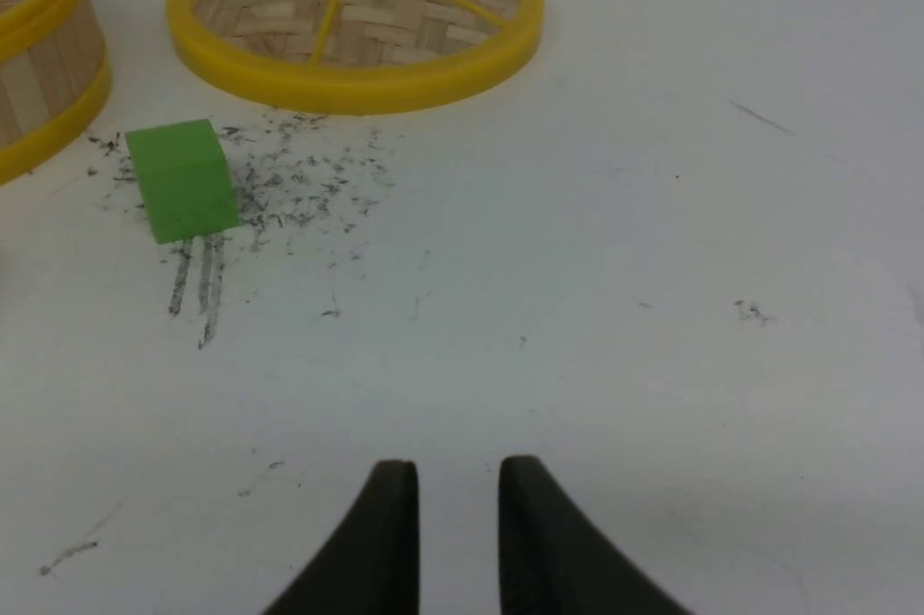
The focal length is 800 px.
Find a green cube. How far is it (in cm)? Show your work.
Position in the image: (180, 166)
Opposite edges: (169, 125), (198, 235)
Span in the image = √((198 - 169)² + (235 - 125)²) = 114 px
Actual span ≈ 4.6 cm
Depth = focal length × actual span / span in the image = 800 × 4.6 / 114 = 32.3 cm
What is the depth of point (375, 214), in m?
0.351
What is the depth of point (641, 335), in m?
0.296
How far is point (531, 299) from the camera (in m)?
0.311
